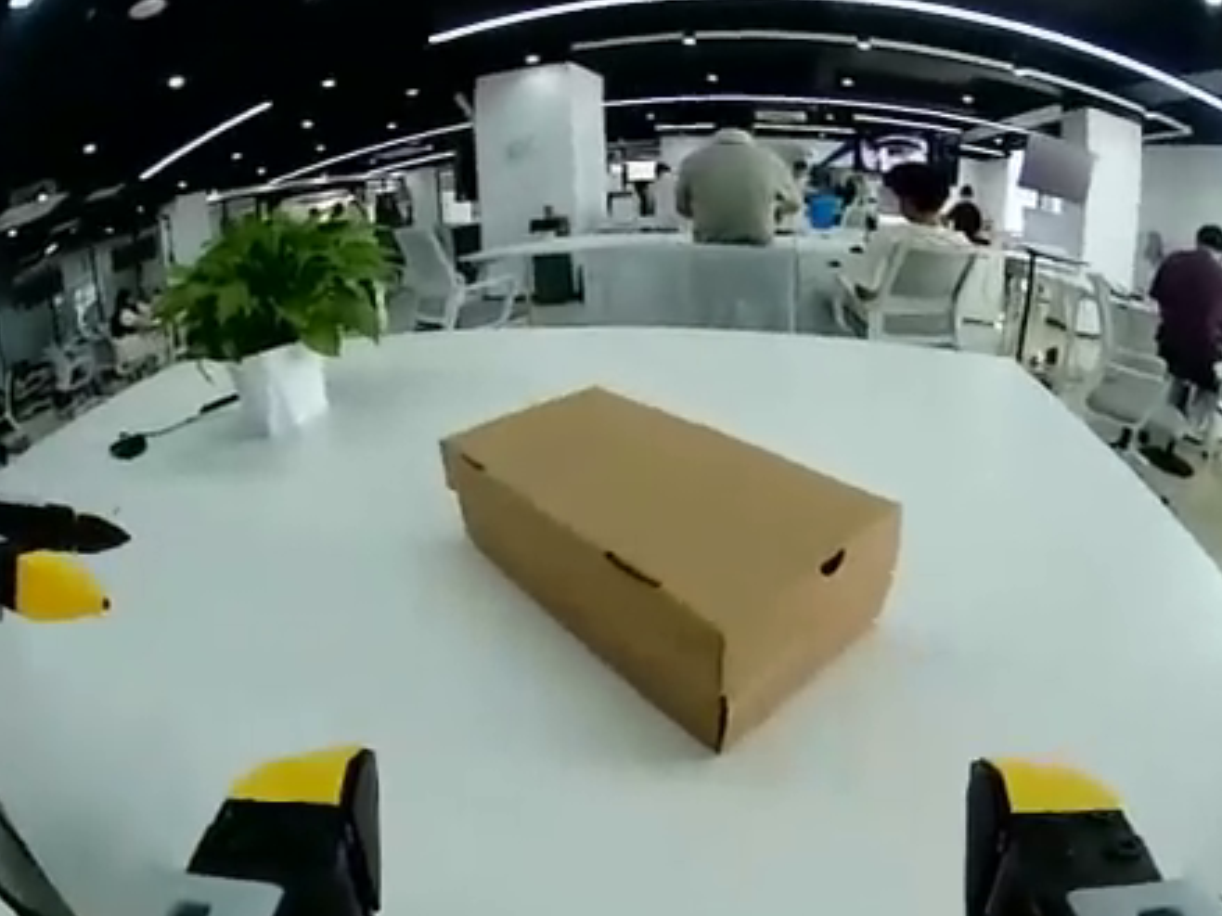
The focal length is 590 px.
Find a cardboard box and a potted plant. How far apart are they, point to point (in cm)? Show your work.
Cardboard box: pixel (713, 566), depth ≈ 27.6 cm
Potted plant: pixel (282, 288), depth ≈ 63.6 cm
Difference across the image ≈ 61.3 cm
Depth difference = 63.6 - 27.6 = 36.0 cm
Distance = √(difference across the image² + depth difference²) = √(61.3² + 36.0²) = 71.1 cm
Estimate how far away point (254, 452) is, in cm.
68.2
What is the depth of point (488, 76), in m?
4.431
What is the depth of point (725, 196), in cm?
245.0
